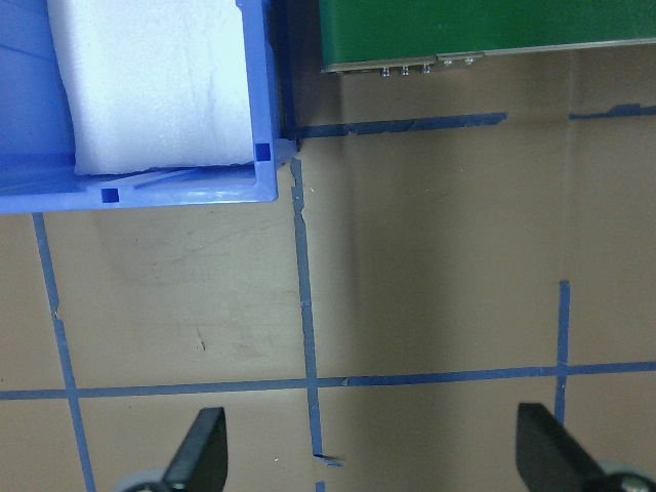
Operator here: in the gripper camera, should I jog up or down to aim at the blue bin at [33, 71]?
Answer: Direction: up.
How far ahead of the fingertips is the blue bin, measured along the gripper's pointing direction? Roughly is fine.
Answer: 8 in or so.
Relative to my gripper, is the blue bin on the left or the right?
Answer: Left!
